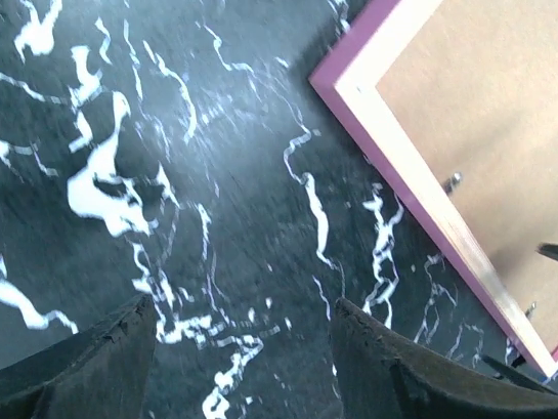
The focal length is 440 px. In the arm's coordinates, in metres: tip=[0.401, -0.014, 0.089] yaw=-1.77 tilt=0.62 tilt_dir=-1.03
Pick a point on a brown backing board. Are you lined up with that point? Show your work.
Brown backing board: pixel (534, 87)
Spot straight below the gripper: (175, 231)
Offset right in the image ≈ 0.224 m
Offset up in the image ≈ 0.051 m
Image right, in the arm's axes = (cos(yaw), sin(yaw)) = (cos(-1.77), sin(-1.77)) = (-0.198, -0.980)
Image up, in the arm's axes = (-sin(yaw), cos(yaw)) = (0.980, -0.198)
Move = offset right · image right + offset up · image up = 0.224 · (-0.198, -0.980) + 0.051 · (0.980, -0.198) = (0.006, -0.230) m
New position = tip + move = (0.401, -0.014) + (0.006, -0.230) = (0.407, -0.244) m
Length of the move = √(0.006² + (-0.230)²) = 0.230 m
Lined up (within 0.02 m)? 0.230 ≥ 0.02, so no
